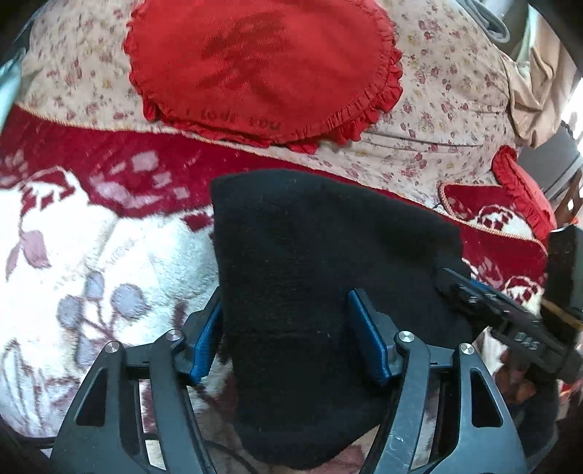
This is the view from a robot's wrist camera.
Input: How far away does the spot at (306, 379) sit from the point where this was shot?
Output: 8.3 cm or so.
Input: How far away does the spot at (272, 427) sit from the point where this was shot?
Output: 7.1 cm or so.
Input: How far away does the pants at (310, 255) sit from the point where this was shot?
Output: 10.7 cm or so.
Input: How far away does the spot at (134, 146) sit from the point where this was shot?
Output: 17.9 cm or so.
Input: How far away does the spot at (449, 236) sit from the point where this was shot?
Output: 16.6 cm or so.
Input: How far away does the spot at (477, 210) sit from the point where this was shot?
Output: 40.6 cm or so.
Input: How far away from the viewer does the spot at (337, 135) sit?
Output: The spot at (337, 135) sits about 34.1 cm away.
